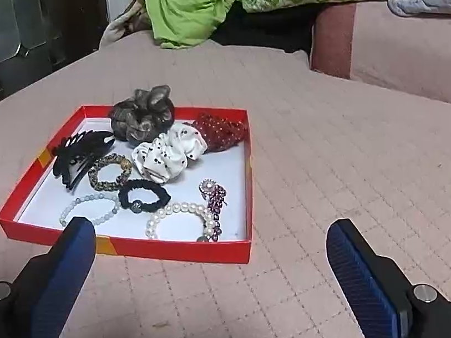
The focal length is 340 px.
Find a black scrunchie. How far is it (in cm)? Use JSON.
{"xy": [150, 185], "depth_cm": 38.1}
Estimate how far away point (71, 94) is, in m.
0.65
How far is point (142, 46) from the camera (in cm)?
86.1
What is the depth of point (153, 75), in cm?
72.1
